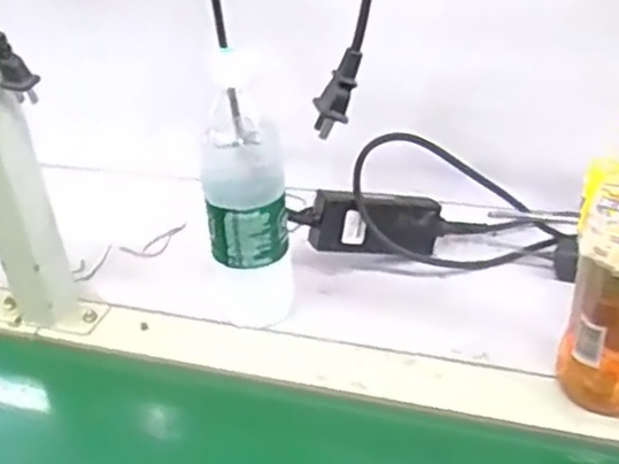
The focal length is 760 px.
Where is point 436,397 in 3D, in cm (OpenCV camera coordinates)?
(9.3, 12.2, 56.3)

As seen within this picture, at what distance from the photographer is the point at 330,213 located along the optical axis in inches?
25.71

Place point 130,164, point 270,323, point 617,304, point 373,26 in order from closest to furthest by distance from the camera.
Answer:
1. point 617,304
2. point 270,323
3. point 373,26
4. point 130,164

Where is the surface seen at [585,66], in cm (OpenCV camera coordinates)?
(27.4, -16.5, 76.6)

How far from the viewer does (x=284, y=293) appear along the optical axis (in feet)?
2.123

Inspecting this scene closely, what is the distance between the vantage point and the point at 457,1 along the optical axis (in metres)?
0.760

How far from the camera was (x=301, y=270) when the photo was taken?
67.9 centimetres

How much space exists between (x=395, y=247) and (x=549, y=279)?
0.437 feet

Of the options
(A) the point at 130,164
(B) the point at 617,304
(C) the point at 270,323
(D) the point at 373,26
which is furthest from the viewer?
(A) the point at 130,164

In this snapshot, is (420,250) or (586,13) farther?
(586,13)

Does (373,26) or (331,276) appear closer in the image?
(331,276)

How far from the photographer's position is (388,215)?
679mm

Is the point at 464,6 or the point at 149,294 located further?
the point at 464,6

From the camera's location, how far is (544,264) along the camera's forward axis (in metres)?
0.674

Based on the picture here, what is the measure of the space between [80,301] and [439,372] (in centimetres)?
31.5

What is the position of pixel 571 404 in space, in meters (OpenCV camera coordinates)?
(0.186, 0.123, 0.546)

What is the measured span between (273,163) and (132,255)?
0.218m

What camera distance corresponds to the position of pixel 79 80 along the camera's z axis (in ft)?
2.676

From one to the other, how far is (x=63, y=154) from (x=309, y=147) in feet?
0.931

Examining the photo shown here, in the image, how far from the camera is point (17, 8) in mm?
754

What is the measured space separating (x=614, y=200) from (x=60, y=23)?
579mm

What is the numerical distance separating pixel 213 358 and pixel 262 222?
0.124 meters

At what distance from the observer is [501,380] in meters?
0.567
